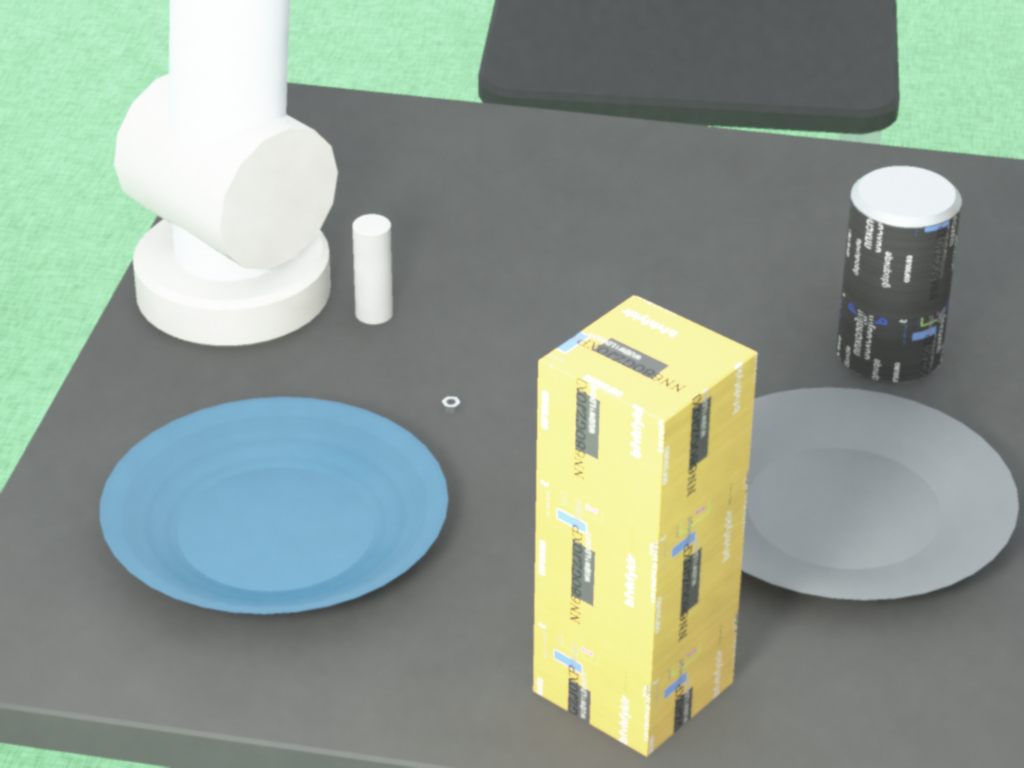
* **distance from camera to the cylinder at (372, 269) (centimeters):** 168
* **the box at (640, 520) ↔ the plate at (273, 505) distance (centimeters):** 32
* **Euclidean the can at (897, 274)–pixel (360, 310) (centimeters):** 34
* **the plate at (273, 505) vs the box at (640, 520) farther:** plate
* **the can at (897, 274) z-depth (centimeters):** 161
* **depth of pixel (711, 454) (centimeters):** 131
